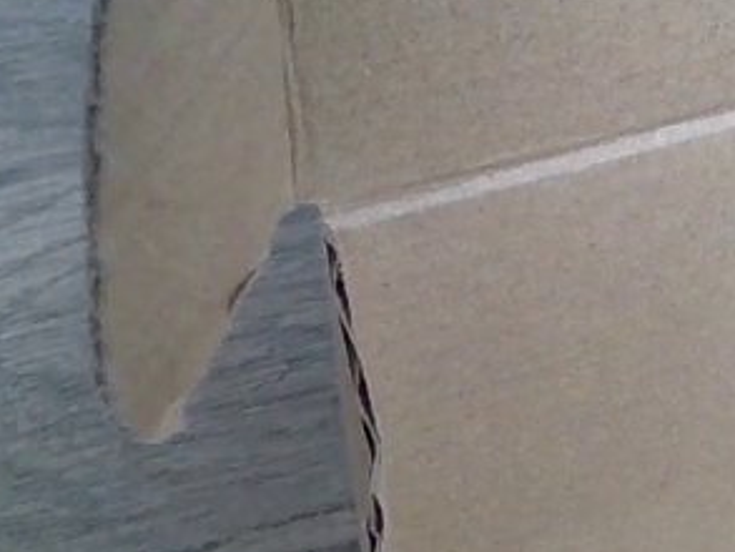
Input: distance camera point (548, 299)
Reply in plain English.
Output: Measured from the camera, point (548, 299) is 12.1 cm away.
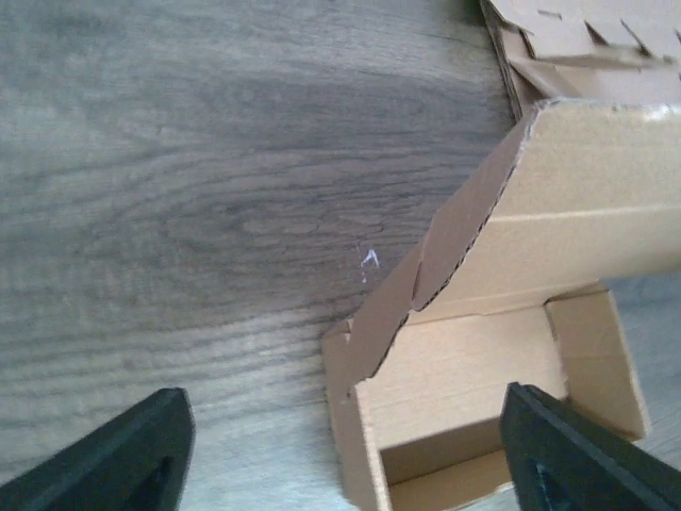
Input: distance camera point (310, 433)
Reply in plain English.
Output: Measured from the camera, point (310, 433) is 23.4 cm away.
